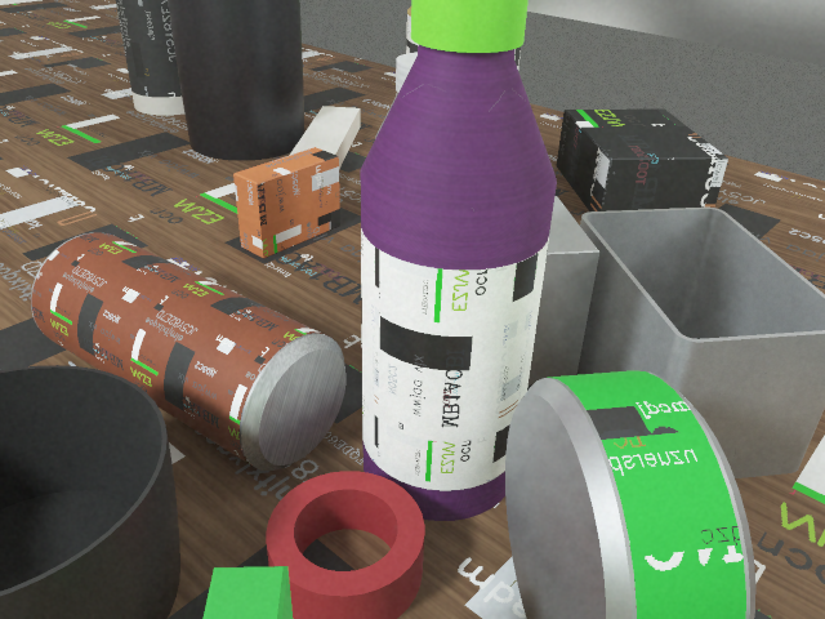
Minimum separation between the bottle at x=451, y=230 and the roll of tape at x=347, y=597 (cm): 0.5 cm
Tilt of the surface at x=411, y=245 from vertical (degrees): 0°
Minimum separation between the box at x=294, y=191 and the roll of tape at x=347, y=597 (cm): 18.9 cm
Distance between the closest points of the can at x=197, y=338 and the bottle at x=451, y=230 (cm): 1.1 cm
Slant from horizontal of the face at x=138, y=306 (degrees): 33°
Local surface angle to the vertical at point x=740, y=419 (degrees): 0°
